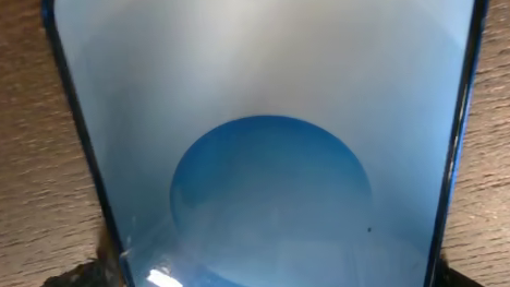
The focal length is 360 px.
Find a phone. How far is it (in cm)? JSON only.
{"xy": [267, 78], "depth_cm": 6.9}
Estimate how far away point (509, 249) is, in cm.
9.1
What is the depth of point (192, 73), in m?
0.07
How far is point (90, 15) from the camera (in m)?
0.07
